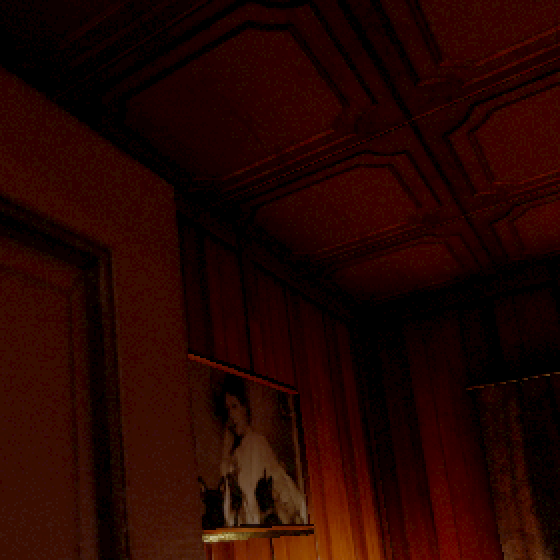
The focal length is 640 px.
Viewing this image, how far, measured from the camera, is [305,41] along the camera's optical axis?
6.24 ft

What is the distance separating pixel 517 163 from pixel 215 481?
5.30 ft

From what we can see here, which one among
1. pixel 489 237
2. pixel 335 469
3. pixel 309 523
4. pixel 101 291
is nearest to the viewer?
pixel 101 291

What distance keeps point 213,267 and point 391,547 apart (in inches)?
79.6

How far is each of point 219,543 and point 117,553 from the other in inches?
59.4

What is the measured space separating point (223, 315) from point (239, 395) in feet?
1.03

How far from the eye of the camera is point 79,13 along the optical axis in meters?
1.65

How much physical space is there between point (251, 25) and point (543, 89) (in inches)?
39.2

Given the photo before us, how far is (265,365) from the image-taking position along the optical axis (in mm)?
2685

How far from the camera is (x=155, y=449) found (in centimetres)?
69

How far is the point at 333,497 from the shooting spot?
2966mm

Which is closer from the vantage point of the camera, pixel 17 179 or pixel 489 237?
pixel 17 179

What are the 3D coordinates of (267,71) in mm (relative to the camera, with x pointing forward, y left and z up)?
(1976, 59, 565)

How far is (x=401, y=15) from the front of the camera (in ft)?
6.22

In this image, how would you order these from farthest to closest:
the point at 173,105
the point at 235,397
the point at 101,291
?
the point at 235,397 → the point at 173,105 → the point at 101,291

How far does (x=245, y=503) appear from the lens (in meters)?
2.19

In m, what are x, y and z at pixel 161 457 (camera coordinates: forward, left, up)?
(0.69, 0.13, -0.20)

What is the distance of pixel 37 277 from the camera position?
0.60 m

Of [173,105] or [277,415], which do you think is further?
[277,415]

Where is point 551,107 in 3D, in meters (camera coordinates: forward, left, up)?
(2.41, -0.82, 0.51)

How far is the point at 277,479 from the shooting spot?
8.10ft

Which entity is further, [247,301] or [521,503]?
[521,503]

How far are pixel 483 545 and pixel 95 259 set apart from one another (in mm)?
3218
